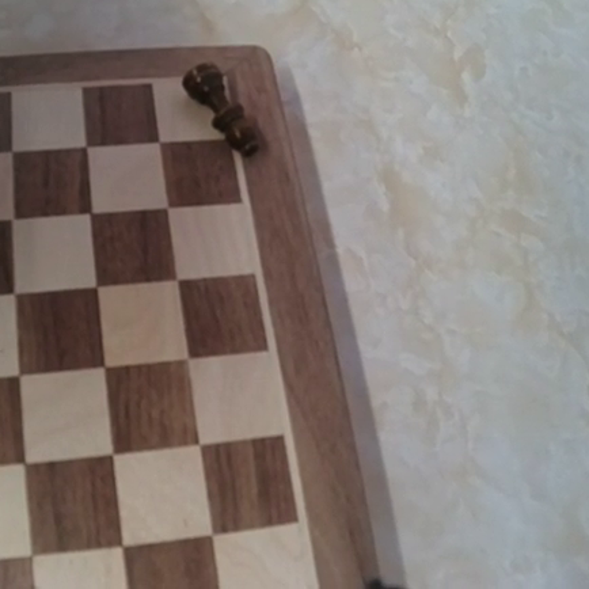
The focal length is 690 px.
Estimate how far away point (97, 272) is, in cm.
25.5
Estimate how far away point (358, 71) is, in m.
0.340
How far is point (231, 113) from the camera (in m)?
0.276
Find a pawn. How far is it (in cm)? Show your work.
Pixel: (205, 80)
Edges: (193, 68), (257, 150)
Apparent size = √((257 - 193)² + (150 - 68)²) = 104 px
Real size ≈ 4.4 cm
Depth = focal length · real size / apparent size = 690 · 4.4 / 104 = 29.2 cm
